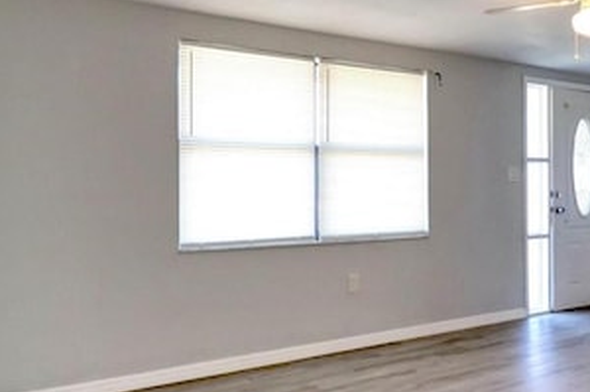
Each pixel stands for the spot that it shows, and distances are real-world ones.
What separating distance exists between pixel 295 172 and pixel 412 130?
44.9 inches

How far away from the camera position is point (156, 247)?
3.88 metres

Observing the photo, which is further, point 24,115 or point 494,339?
point 494,339

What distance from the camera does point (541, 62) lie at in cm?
522

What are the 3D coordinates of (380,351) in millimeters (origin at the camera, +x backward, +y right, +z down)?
(-4424, 663, 1170)

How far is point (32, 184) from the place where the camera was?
3.59 meters

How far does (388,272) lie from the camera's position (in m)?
4.68

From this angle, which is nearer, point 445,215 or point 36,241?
point 36,241

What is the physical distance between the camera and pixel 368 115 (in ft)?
15.2

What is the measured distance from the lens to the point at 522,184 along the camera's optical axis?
5349mm

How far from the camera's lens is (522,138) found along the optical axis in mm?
5328

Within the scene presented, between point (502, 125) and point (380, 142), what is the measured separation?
4.45 feet

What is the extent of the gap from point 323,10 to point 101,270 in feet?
7.02

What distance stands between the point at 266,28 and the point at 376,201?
1.56 metres

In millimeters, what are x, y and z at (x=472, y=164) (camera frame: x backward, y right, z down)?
(-5073, 1594, -280)

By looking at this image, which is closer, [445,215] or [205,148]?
[205,148]

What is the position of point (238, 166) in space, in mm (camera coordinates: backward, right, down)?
(-4138, -364, -206)

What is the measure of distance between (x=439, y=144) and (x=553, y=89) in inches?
64.3

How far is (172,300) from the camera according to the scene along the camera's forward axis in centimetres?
393

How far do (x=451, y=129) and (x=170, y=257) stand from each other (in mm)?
2576

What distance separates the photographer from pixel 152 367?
3878mm
